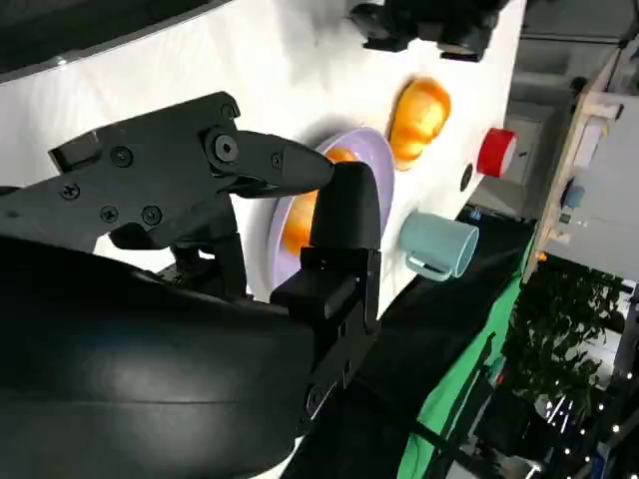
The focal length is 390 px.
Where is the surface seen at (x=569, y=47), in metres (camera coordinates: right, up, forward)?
(1.293, 1.017, 2.003)

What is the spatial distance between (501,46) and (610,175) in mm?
1773

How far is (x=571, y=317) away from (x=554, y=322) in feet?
0.66

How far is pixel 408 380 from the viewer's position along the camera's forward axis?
0.87 m

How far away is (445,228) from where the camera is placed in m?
0.55

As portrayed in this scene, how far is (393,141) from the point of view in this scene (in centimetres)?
44.2

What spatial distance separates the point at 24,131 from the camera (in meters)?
0.17

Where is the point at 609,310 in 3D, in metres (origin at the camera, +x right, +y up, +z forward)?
(2.896, -0.678, 3.868)

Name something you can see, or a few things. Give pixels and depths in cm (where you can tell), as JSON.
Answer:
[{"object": "bread", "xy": [301, 221], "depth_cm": 33.9}, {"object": "plate", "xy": [371, 161]}]

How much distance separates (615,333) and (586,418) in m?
1.10

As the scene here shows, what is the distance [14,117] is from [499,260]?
43.47 inches

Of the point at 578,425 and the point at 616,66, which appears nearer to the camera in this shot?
the point at 616,66

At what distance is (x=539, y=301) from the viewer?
3.94 metres

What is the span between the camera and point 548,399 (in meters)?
3.88

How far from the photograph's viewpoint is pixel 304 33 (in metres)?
0.28

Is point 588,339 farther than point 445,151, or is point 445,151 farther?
point 588,339

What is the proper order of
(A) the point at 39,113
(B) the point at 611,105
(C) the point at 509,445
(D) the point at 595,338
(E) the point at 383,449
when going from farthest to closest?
(D) the point at 595,338, (C) the point at 509,445, (B) the point at 611,105, (E) the point at 383,449, (A) the point at 39,113

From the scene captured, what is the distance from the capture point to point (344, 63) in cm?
33.6
